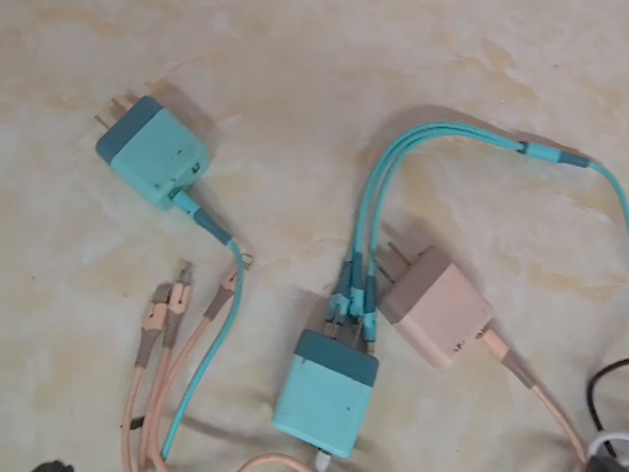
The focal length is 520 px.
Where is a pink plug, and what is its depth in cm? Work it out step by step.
Position in the image: (438, 303)
Edges: (405, 339), (467, 277)
Apparent size = sqrt((467 - 405)**2 + (339 - 277)**2) = 88 px
True size ~ 4.4 cm
Depth = focal length * true size / apparent size = 520 * 4.4 / 88 = 26.0 cm
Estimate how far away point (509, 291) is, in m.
0.29
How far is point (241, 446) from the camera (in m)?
0.26
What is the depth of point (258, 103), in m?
0.32
